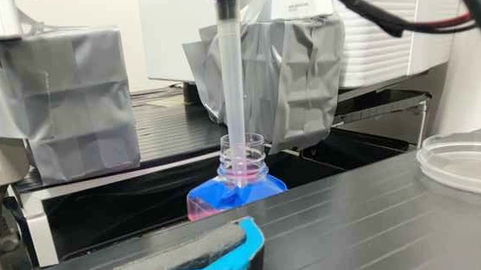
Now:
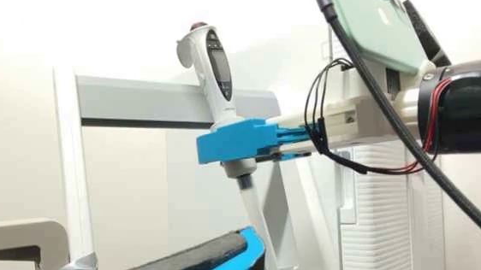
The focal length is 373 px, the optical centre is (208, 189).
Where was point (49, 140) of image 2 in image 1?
out of view
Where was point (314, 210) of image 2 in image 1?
out of view
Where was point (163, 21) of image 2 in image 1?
out of view
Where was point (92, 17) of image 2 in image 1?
out of view
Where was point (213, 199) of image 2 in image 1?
out of view
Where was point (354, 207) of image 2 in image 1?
out of view
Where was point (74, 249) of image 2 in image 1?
out of view
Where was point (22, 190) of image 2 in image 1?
out of view
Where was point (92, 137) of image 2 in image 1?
out of view
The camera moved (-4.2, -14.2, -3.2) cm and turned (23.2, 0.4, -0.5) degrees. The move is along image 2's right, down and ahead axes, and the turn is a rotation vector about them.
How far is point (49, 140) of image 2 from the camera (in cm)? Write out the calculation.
Same point in image 1: out of view, so can't triangulate
Depth ~ 90.3 cm
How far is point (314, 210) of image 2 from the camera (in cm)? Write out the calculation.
Same point in image 1: out of view, so can't triangulate
Depth ~ 45.6 cm
